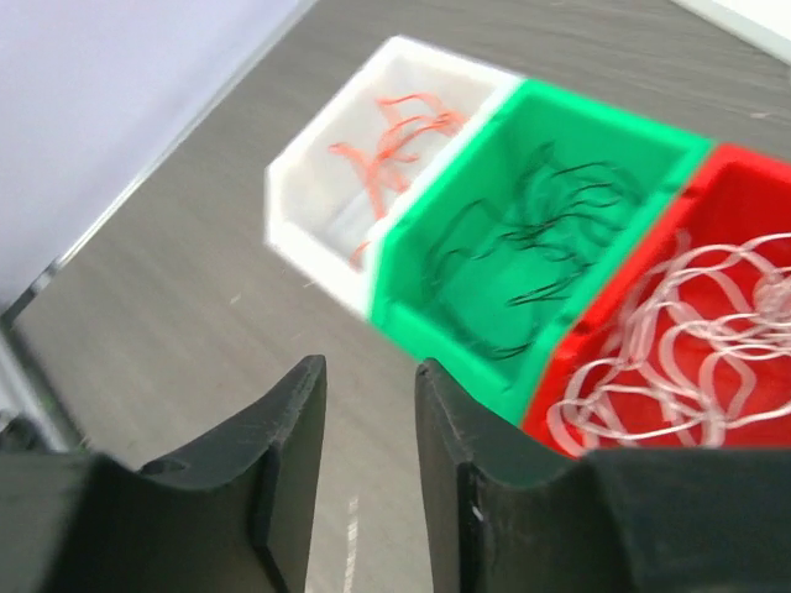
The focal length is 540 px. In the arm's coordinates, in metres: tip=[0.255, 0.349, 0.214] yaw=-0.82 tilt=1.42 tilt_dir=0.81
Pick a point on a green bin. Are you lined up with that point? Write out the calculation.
Green bin: at (651, 142)
Where the gripper would land if it went straight down: (493, 497)
Gap right in the picture ~ 0.120 m
Gap up in the picture ~ 0.161 m
Picture right, in the arm's axes = (cos(yaw), sin(yaw)) = (cos(-0.82), sin(-0.82)) = (0.682, -0.731)
Picture up, in the arm's axes = (-sin(yaw), cos(yaw)) = (0.731, 0.682)
Move = gap right * picture right + gap up * picture up = 0.120 * (0.682, -0.731) + 0.161 * (0.731, 0.682) = (0.200, 0.022) m
Goal = tip + move = (0.255, 0.349) + (0.200, 0.022) = (0.455, 0.371) m
Length of the move = sqrt(0.200**2 + 0.022**2) = 0.201 m
Lined up (within 0.02 m)? 0.201 >= 0.02, so no
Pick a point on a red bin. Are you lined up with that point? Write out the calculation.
Red bin: at (726, 167)
Where the gripper would land if it went straight down: (493, 497)
Gap right in the picture ~ 0.146 m
Gap up in the picture ~ 0.132 m
Picture right, in the arm's axes = (cos(yaw), sin(yaw)) = (cos(-0.82), sin(-0.82)) = (0.682, -0.731)
Picture up, in the arm's axes = (-sin(yaw), cos(yaw)) = (0.731, 0.682)
Move = gap right * picture right + gap up * picture up = 0.146 * (0.682, -0.731) + 0.132 * (0.731, 0.682) = (0.196, -0.017) m
Goal = tip + move = (0.255, 0.349) + (0.196, -0.017) = (0.451, 0.332) m
Length of the move = sqrt(0.196**2 + (-0.017)**2) = 0.197 m
Lined up (within 0.02 m)? 0.197 >= 0.02, so no
